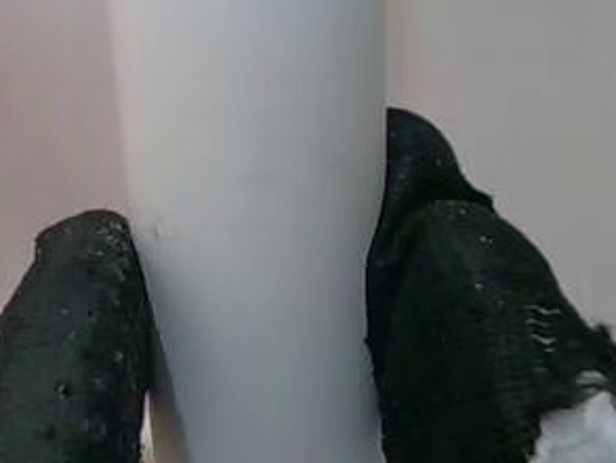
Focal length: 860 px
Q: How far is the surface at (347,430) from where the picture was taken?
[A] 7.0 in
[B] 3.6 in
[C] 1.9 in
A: B
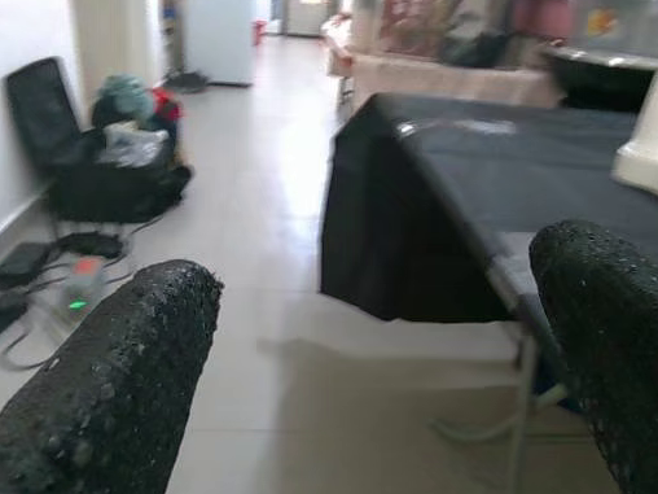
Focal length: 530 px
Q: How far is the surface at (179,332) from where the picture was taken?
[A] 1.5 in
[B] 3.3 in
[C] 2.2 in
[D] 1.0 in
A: B
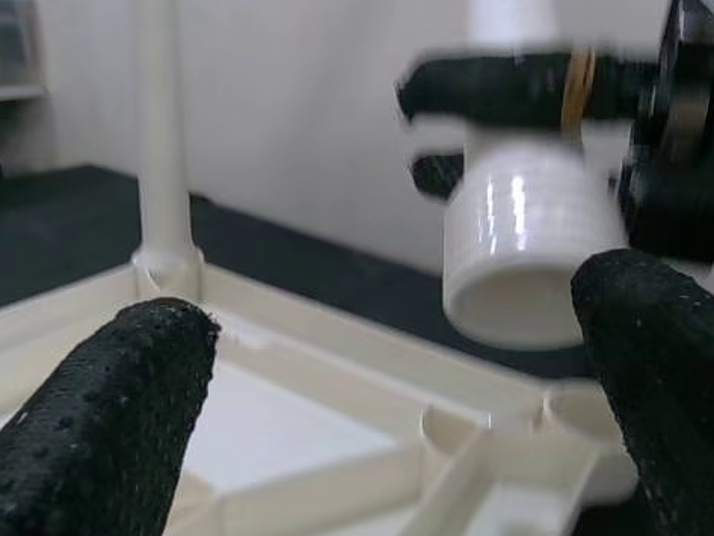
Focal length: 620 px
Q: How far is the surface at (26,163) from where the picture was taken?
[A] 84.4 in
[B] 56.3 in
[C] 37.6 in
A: C
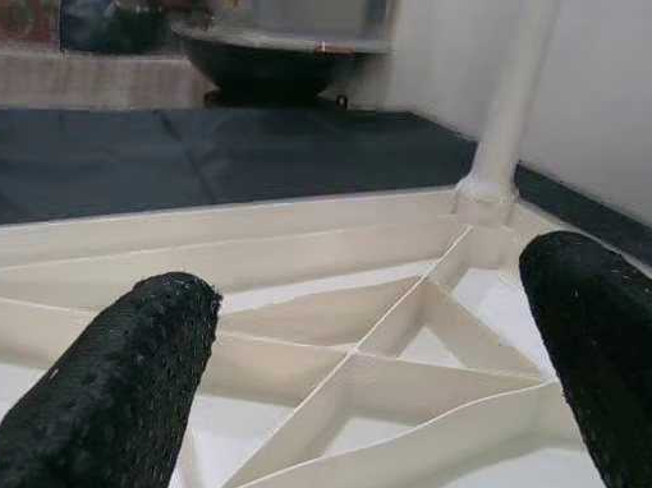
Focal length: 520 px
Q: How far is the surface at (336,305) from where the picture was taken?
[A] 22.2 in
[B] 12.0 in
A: B
